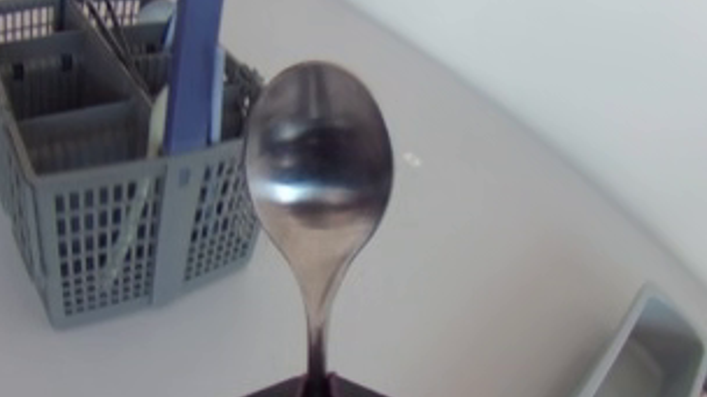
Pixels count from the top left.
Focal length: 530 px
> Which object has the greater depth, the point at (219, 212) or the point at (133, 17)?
point at (133, 17)
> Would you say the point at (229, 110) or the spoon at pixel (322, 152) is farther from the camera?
point at (229, 110)
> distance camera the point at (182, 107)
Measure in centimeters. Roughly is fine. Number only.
22
